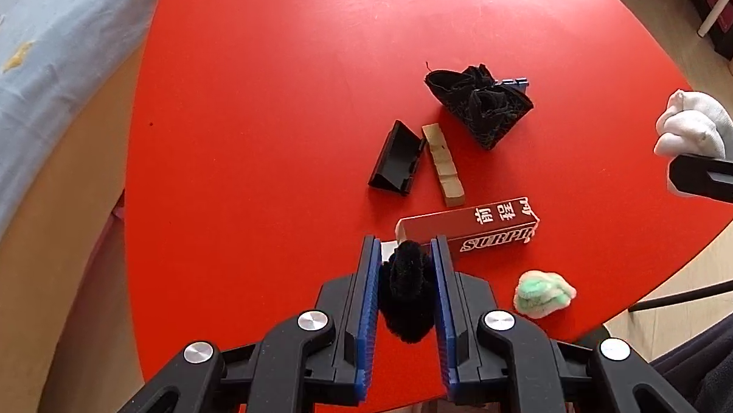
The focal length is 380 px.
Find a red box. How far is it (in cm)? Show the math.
Location: (472, 229)
Edge pixels: (463, 207), (471, 251)
Apparent span = sqrt((471 - 463)^2 + (251 - 207)^2) = 45 px
Actual span ≈ 2.5 cm
Depth = focal length * actual span / apparent span = 380 * 2.5 / 45 = 21.1 cm
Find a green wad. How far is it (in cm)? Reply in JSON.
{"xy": [543, 293], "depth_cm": 17.8}
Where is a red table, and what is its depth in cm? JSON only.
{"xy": [311, 38], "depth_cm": 28.9}
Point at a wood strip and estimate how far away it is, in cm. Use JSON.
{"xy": [443, 164], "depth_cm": 23.1}
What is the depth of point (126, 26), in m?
0.43
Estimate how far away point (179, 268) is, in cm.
18.2
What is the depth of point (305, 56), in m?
0.28
